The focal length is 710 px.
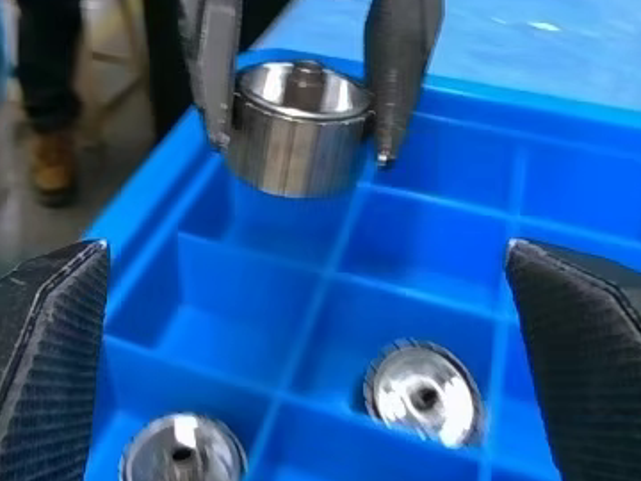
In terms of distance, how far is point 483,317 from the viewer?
0.765 feet

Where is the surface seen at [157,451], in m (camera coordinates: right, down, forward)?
(-0.045, 0.058, 0.191)

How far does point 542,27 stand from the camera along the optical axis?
0.493 meters

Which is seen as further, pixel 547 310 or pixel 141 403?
pixel 141 403

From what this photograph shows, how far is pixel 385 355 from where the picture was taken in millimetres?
222

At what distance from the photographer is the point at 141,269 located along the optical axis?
219 millimetres

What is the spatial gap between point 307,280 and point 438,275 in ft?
0.196

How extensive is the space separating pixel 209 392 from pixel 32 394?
143 mm

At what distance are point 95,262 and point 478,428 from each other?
0.149 meters

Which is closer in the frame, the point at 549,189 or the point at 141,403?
the point at 141,403

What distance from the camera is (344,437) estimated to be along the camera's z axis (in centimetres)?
20.9

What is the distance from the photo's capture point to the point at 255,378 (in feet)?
0.751

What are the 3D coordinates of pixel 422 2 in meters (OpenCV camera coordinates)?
(0.025, -0.058, 0.170)

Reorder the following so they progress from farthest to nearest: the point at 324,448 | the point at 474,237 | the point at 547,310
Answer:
the point at 474,237
the point at 324,448
the point at 547,310

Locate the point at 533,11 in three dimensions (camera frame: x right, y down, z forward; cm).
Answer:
(15.2, -16.4, 51.4)

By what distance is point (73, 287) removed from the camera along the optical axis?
0.273ft

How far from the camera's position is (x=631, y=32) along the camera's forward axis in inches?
19.50

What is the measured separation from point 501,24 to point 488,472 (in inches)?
14.76

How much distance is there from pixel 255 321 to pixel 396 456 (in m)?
0.068

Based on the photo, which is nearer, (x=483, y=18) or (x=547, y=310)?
(x=547, y=310)

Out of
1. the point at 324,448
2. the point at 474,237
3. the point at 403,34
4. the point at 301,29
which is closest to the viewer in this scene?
the point at 403,34

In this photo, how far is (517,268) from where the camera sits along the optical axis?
0.346 feet

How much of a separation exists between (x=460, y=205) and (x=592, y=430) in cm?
18.4
